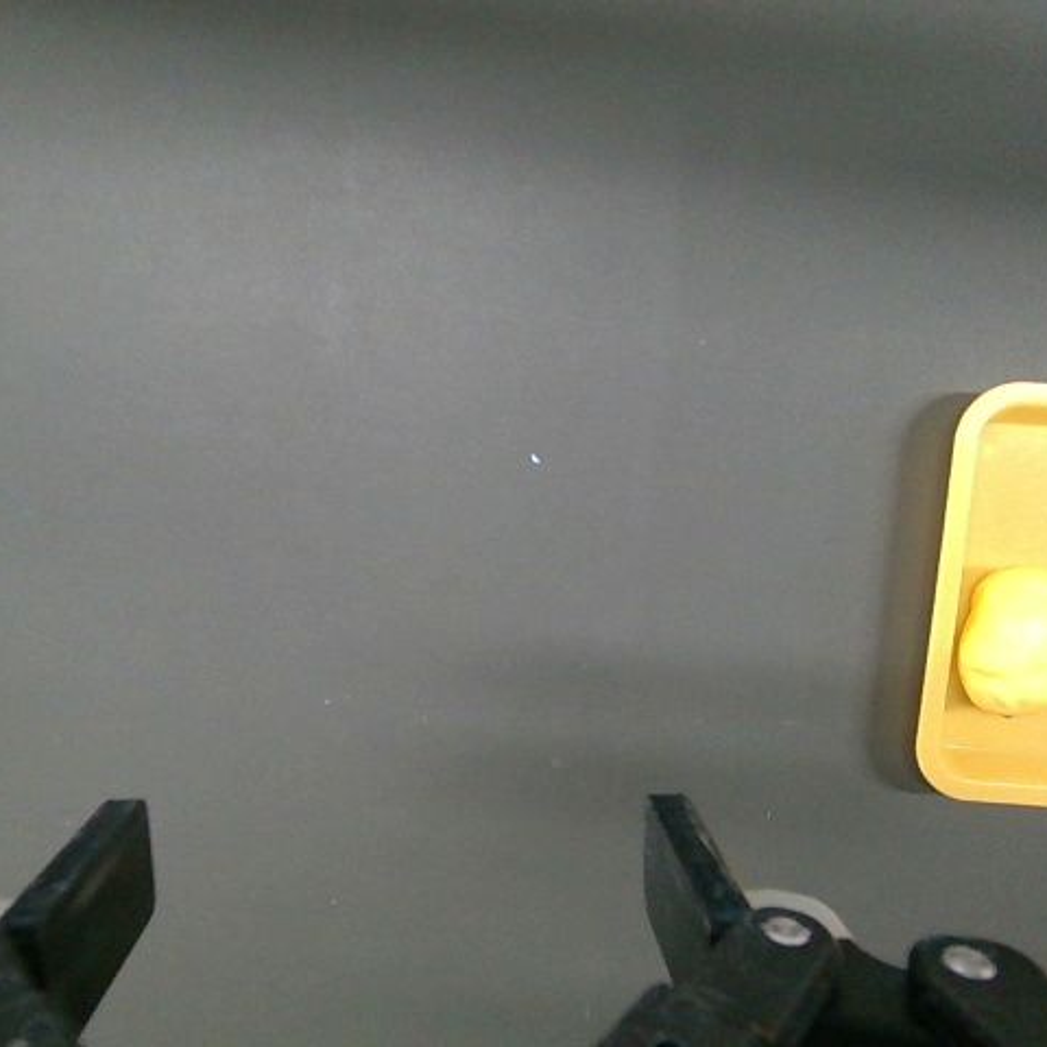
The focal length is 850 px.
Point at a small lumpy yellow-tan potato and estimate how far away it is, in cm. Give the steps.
Pixel: (1026, 638)
Opposite edges: (1025, 568), (1025, 712)
Apparent size = 712 − 568 = 144 px
True size ≈ 8.7 cm
Depth = focal length × true size ÷ apparent size = 850 × 8.7 ÷ 144 = 51.4 cm
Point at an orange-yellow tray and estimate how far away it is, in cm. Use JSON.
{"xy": [1045, 491], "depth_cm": 53.4}
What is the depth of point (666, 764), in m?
0.57
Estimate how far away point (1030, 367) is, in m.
0.53
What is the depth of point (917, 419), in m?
0.54
